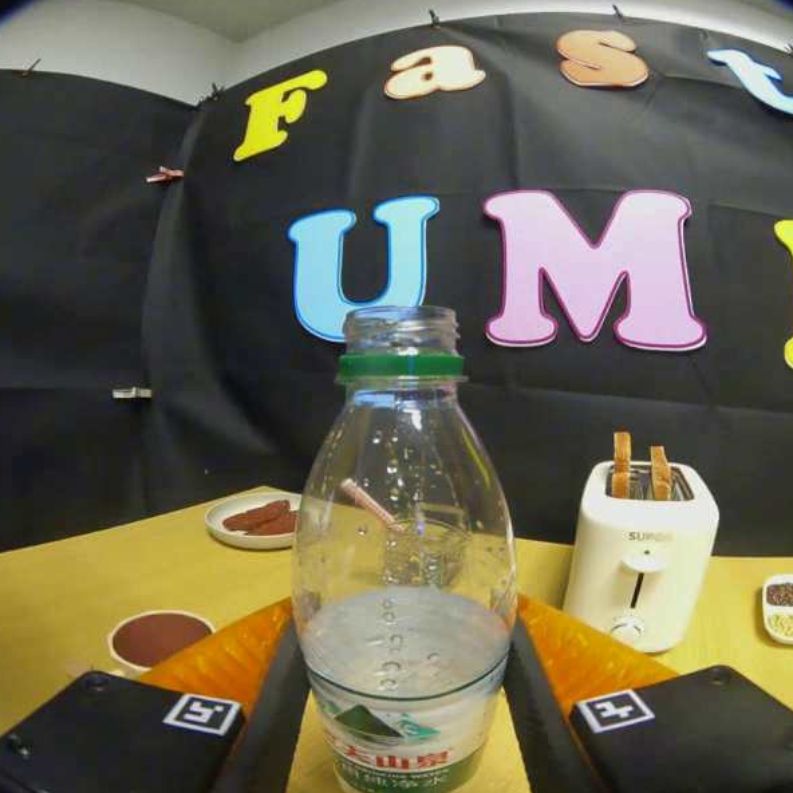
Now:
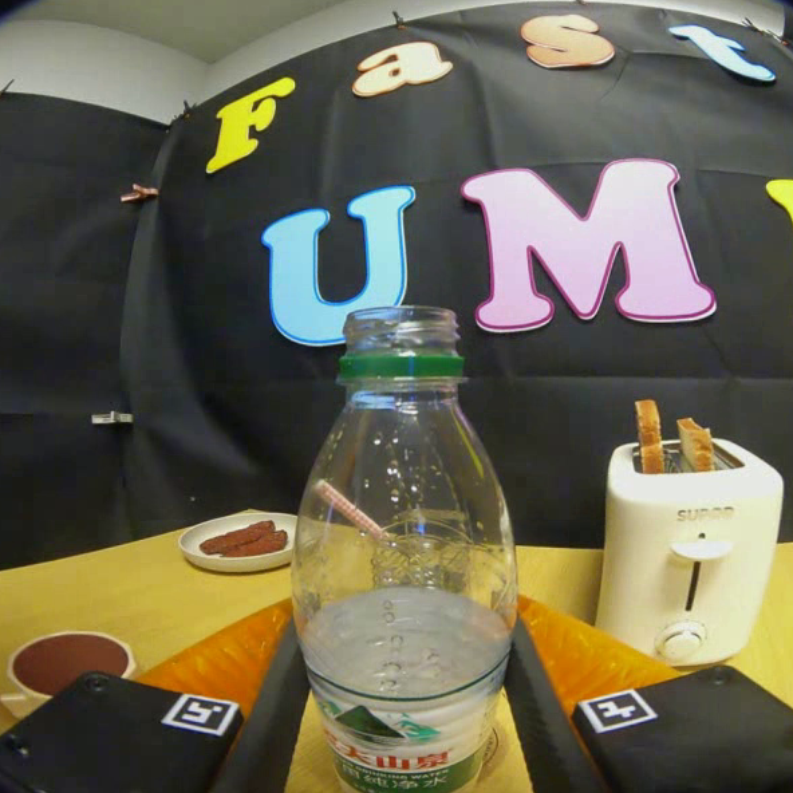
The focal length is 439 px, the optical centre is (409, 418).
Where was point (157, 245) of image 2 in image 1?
[181, 227]
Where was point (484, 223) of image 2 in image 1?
[502, 241]
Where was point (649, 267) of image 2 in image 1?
[649, 297]
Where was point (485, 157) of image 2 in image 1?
[509, 174]
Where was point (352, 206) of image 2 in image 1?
[378, 211]
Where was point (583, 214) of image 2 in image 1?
[595, 242]
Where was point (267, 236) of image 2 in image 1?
[293, 231]
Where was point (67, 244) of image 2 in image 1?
[92, 223]
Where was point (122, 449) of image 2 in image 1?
[141, 423]
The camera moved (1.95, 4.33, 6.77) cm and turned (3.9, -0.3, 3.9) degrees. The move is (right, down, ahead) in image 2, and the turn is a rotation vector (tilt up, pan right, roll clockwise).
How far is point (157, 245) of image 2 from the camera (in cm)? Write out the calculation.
Match in image 1: (181, 227)
Lens distortion: too large to triangulate
Depth ≈ 93.9 cm
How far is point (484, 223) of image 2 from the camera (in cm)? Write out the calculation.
Match in image 1: (502, 241)
Lens distortion: too large to triangulate
Depth ≈ 58.3 cm
